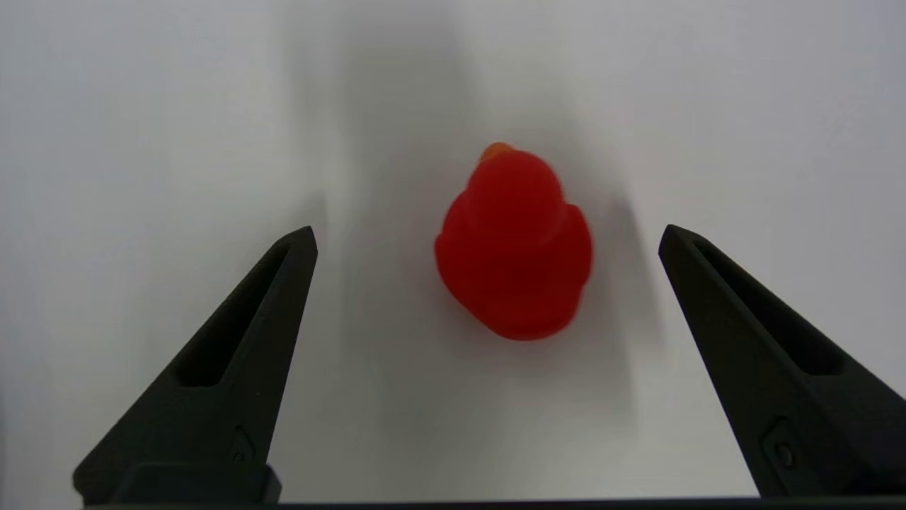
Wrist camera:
The camera is separated from the small red duck by 0.116 meters.
The small red duck is roughly 0.044 meters across.
